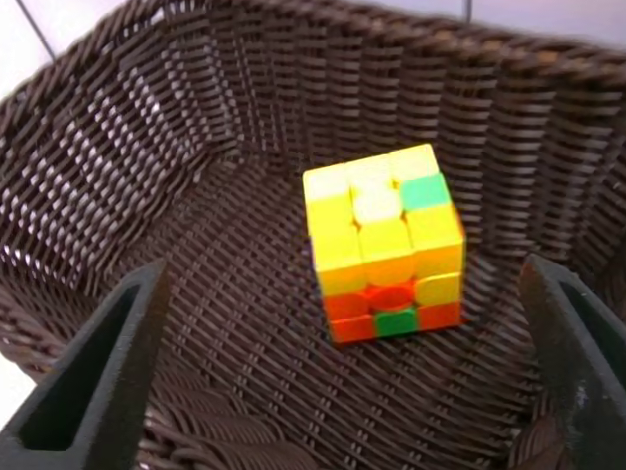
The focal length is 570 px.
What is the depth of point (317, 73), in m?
0.271
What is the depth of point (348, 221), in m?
0.226
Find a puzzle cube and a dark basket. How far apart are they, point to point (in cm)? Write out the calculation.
Puzzle cube: at (386, 234), depth ≈ 21.9 cm
Dark basket: at (359, 461), depth ≈ 23.2 cm
Gap in the image plane ≈ 9.3 cm
Depth gap = 23.2 - 21.9 = 1.3 cm
Distance = √(gap in the image plane² + depth gap²) = √(9.3² + 1.3²) = 9.4 cm
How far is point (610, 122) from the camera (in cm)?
19.6
